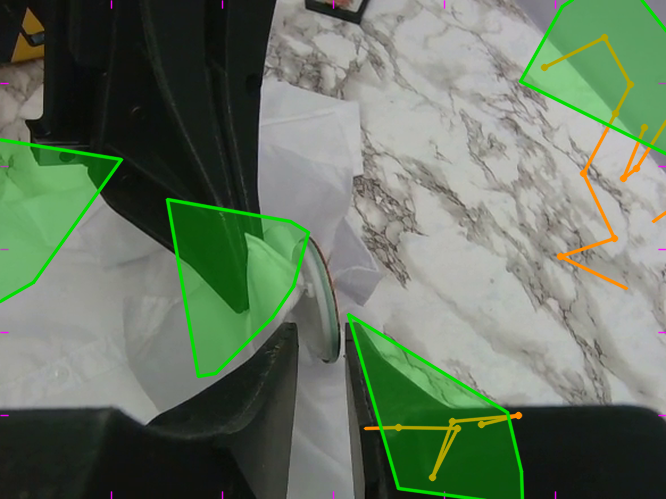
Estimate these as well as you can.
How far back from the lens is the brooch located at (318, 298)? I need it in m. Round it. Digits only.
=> 0.16
